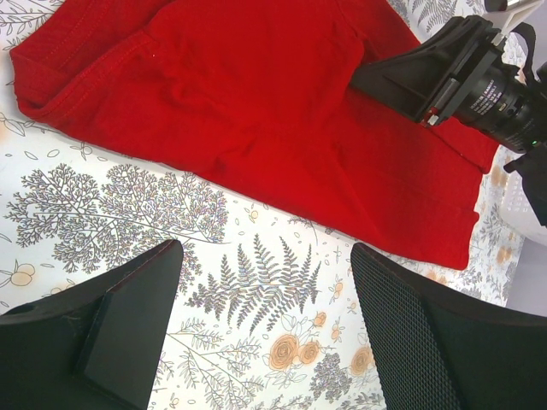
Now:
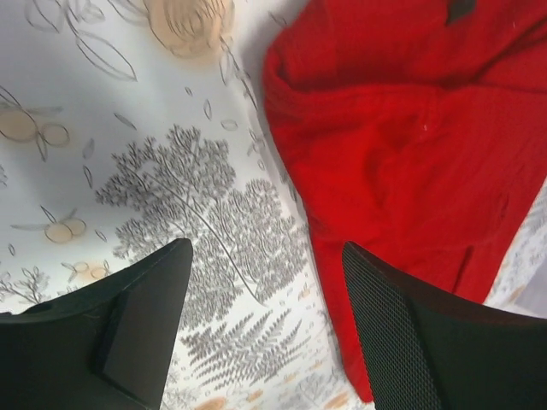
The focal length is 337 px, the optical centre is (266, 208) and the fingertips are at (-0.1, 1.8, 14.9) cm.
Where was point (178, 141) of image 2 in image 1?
[33, 183]
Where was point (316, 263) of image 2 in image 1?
[230, 188]
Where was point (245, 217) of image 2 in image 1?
[131, 195]
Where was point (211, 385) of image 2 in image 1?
[261, 328]
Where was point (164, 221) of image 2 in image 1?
[77, 232]
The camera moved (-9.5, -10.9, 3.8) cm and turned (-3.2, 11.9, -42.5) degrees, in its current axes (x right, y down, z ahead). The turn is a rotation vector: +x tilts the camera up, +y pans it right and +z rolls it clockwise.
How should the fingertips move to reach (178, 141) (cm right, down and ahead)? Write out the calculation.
Match in image 1: (33, 183)
Lens distortion: small
Corrected for the turn = (33, 183) rotated by (3.2, -11.9, 42.5) degrees = (19, -49)
Parallax in y = -49 - 141 = -190 px
Pixels from centre = -49 - 208 = -257 px
Depth = (focal length * move down - pixels from centre * move ahead) / parallax = (337 * (-10.9) - (-257) * 3.8) / (-190) = (-3673.3 - (-976.6)) / (-190) = -2696.7 / (-190) = 14.2 cm
Right of the camera = (x - centre x) * depth / focal length = (178 - 266) * 14.2 / 337 = -3.7 cm
Down from the camera = (y - centre y) * depth / focal length = (141 - 208) * 14.2 / 337 = -2.8 cm
From the fingertips = (right, down, depth) - fingertips = (-3.7, -2.8, 14.2) - (-0.1, 1.8, 14.9) = (-3.6, -4.6, -0.7) cm
Would closing now pinch that exact spot? no
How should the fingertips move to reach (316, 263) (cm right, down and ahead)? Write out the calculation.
Match in image 1: (230, 188)
Lens distortion: small
Corrected for the turn = (230, 188) rotated by (3.2, -11.9, 42.5) degrees = (194, 124)
Parallax in y = 124 - 263 = -139 px
Pixels from centre = 124 - 208 = -84 px
Depth = (focal length * move down - pixels from centre * move ahead) / parallax = (337 * (-10.9) - (-84) * 3.8) / (-139) = (-3673.3 - (-319.2)) / (-139) = -3354.1 / (-139) = 24.1 cm
Right of the camera = (x - centre x) * depth / focal length = (316 - 266) * 24.1 / 337 = 3.6 cm
Down from the camera = (y - centre y) * depth / focal length = (263 - 208) * 24.1 / 337 = 3.9 cm
From the fingertips = (right, down, depth) - fingertips = (3.6, 3.9, 24.1) - (-0.1, 1.8, 14.9) = (3.7, 2.1, 9.2) cm
Would closing now pinch that exact spot? no
